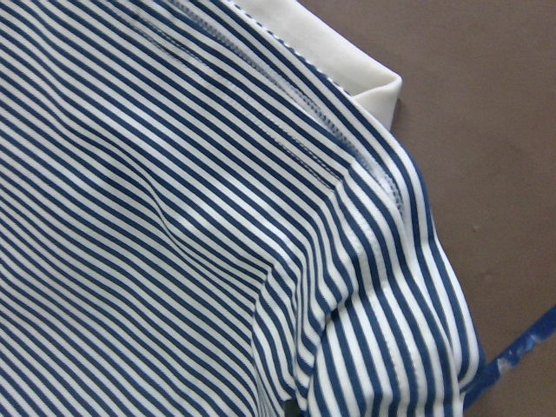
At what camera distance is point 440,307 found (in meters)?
0.17

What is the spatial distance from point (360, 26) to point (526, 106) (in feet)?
0.29

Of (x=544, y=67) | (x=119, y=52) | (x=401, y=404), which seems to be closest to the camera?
(x=401, y=404)

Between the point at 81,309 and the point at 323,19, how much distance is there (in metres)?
0.21

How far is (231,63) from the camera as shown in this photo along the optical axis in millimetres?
207

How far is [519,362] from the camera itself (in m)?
0.20

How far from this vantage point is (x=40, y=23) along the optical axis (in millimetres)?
220

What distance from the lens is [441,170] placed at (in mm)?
199

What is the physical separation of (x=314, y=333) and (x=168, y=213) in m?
0.10

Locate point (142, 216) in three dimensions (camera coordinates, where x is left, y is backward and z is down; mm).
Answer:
(77, -224, 5)

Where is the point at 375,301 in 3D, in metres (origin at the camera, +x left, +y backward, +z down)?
(-0.042, -0.173, 0.041)

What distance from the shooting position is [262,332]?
0.20m

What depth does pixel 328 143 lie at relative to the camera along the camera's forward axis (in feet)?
0.66

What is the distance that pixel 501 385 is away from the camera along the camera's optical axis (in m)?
0.20

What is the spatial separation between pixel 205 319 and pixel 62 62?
0.16 meters

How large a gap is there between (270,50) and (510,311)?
0.18 m

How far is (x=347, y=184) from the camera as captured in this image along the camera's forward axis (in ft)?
0.64

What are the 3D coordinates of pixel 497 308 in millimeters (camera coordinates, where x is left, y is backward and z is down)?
(-109, -200, 51)

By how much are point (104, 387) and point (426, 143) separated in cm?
22.4

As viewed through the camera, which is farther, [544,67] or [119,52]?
[119,52]

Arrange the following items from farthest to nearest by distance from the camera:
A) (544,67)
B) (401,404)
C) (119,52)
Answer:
1. (119,52)
2. (544,67)
3. (401,404)

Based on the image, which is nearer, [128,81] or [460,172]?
[460,172]

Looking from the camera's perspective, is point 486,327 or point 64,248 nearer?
point 486,327
